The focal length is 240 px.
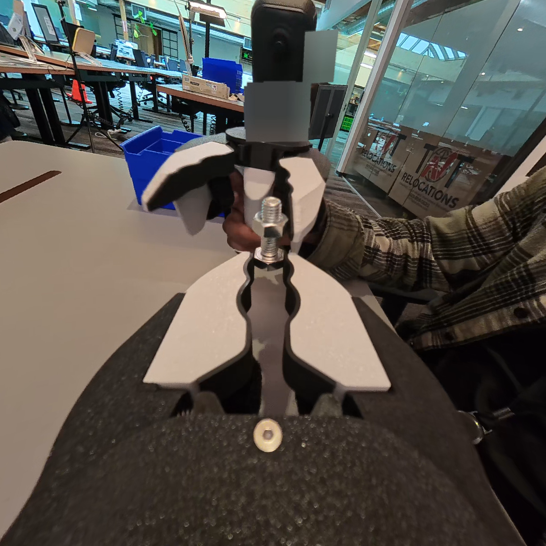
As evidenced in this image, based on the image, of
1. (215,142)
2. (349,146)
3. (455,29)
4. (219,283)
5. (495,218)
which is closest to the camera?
(219,283)

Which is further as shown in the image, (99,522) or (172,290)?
(172,290)

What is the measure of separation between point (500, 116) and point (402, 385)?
3160 mm

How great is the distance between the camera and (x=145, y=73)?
3.51 metres

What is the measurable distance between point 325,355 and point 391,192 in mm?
3513

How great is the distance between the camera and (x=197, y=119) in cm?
496.0

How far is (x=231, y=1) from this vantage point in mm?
4971

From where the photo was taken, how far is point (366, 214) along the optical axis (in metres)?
2.88

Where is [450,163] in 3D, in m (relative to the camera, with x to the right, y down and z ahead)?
(1.723, -1.070, 2.315)

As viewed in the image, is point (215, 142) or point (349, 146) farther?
point (349, 146)

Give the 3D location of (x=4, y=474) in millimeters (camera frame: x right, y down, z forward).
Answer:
(-167, 125, 145)

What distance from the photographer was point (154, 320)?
0.264 feet

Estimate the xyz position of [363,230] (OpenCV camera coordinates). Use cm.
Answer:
(12.1, -5.7, 31.7)

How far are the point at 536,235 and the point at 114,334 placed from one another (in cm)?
47.0

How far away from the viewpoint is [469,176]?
2141mm

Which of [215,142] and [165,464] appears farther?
[215,142]

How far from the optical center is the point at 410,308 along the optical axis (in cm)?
57.1

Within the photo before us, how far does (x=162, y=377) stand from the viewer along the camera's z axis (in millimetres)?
64

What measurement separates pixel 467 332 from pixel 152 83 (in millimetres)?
6160

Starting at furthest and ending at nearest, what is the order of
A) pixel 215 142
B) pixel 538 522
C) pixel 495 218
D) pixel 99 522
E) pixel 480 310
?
pixel 495 218, pixel 480 310, pixel 538 522, pixel 215 142, pixel 99 522

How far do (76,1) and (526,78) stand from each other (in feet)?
24.31

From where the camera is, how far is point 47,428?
16.6cm

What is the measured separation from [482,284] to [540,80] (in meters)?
2.86
